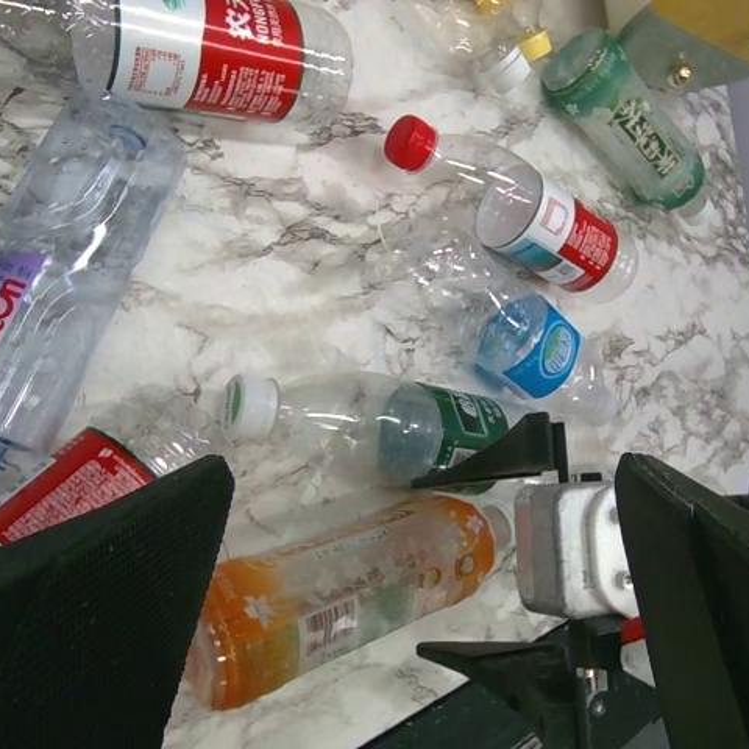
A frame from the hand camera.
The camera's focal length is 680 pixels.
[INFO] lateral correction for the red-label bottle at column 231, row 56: left
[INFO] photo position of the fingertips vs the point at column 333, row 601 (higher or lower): higher
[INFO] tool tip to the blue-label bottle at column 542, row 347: 315 millimetres
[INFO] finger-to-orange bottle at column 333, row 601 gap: 203 millimetres
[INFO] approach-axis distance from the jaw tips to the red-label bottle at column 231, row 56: 242 millimetres
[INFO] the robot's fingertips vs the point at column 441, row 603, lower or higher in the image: higher
